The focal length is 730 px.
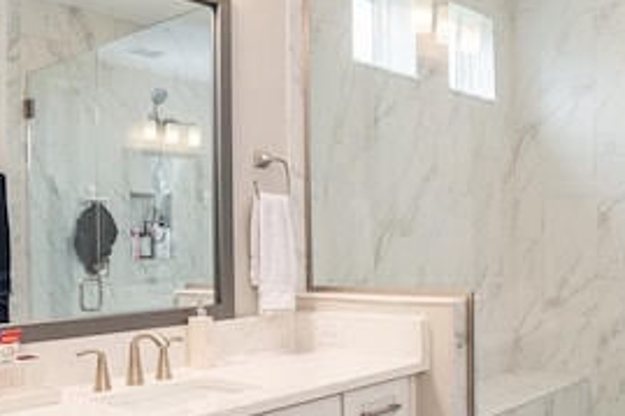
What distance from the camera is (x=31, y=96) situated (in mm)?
2010

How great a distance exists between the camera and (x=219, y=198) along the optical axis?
2.45 m

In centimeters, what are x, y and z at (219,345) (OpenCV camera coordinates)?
(-30, 45, 239)

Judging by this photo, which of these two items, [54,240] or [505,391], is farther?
[505,391]

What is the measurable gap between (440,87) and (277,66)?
70 centimetres

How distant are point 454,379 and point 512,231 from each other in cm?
81

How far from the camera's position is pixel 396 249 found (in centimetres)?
272

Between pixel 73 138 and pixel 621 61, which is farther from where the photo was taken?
pixel 621 61

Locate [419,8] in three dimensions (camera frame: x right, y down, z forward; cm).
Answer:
(43, -78, 292)

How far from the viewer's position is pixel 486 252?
9.12ft

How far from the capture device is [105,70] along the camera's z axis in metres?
2.19

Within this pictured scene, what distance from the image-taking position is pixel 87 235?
2107 millimetres

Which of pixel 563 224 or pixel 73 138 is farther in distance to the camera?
pixel 563 224

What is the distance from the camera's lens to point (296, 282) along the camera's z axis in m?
2.65

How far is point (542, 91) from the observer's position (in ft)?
9.23

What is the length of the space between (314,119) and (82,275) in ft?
3.52

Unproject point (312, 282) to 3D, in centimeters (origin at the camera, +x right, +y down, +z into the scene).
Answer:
(1, 28, 270)

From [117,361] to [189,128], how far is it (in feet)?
2.48

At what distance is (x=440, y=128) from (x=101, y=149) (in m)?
1.37

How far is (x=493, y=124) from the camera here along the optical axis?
9.54ft

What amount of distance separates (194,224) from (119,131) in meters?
0.38
